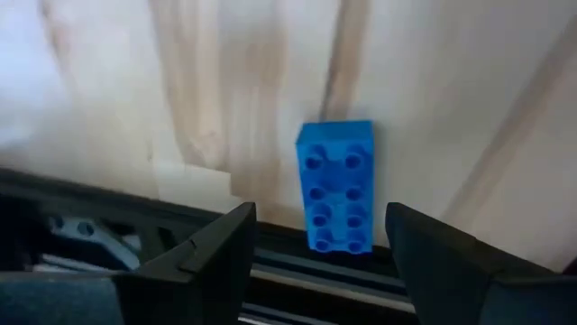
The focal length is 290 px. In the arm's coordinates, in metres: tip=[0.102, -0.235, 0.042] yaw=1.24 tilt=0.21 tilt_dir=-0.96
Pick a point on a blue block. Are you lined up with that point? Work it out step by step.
Blue block: at (335, 184)
Spot straight below the gripper: (320, 183)
Offset right in the image: about 0.007 m
Offset up in the image: about -0.001 m
Image right, in the arm's axes = (cos(yaw), sin(yaw)) = (cos(1.24), sin(1.24)) = (0.325, 0.946)
Image up, in the arm's axes = (-sin(yaw), cos(yaw)) = (-0.946, 0.325)
Move = offset right * image right + offset up * image up = 0.007 * (0.325, 0.946) + (-0.001) * (-0.946, 0.325) = (0.003, 0.006) m
Target = tip + move = (0.102, -0.235) + (0.003, 0.006) = (0.105, -0.229) m
Length of the move = sqrt(0.003^2 + 0.006^2) = 0.007 m
Lined up (within 0.02 m)? 0.007 < 0.02, so yes
